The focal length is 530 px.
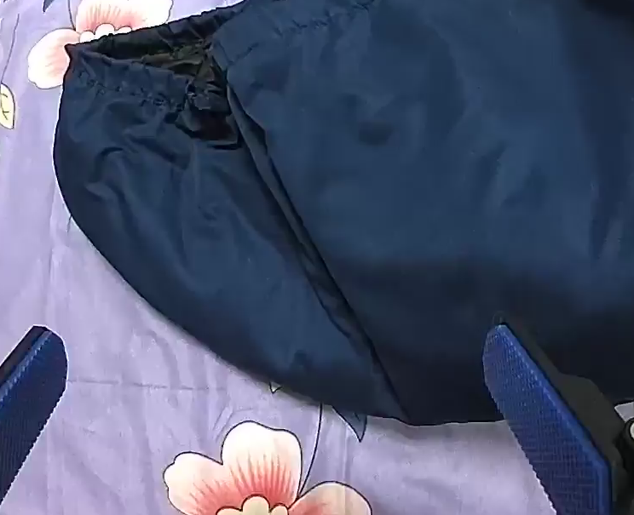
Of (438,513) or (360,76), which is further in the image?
(438,513)

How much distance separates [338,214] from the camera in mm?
251

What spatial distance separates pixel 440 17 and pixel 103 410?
0.357 meters

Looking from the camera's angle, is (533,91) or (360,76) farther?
(360,76)

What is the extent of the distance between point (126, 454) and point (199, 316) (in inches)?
5.27

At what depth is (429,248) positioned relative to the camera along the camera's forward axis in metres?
0.217

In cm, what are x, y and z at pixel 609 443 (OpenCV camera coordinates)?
(4.9, 3.3, 7.3)

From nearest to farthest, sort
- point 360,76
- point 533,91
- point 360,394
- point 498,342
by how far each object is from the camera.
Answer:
point 498,342 → point 533,91 → point 360,76 → point 360,394

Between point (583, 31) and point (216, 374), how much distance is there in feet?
1.048

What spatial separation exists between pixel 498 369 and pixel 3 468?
0.339 feet

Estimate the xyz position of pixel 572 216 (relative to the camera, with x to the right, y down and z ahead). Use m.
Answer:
(0.099, -0.013, 0.185)

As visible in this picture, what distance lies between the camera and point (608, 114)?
190mm

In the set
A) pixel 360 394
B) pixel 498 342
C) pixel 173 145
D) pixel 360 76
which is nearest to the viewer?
pixel 498 342

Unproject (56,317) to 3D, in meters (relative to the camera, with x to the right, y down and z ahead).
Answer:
(-0.210, 0.055, 0.389)

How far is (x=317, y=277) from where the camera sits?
32.8 cm

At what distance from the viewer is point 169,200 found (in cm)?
35.1

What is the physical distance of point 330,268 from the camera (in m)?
0.263

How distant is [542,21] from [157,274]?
28.2 centimetres

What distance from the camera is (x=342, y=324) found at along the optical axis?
321 mm

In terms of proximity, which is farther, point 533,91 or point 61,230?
point 61,230

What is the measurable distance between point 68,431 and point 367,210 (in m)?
0.302

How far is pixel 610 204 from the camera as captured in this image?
178 millimetres

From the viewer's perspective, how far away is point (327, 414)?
359mm
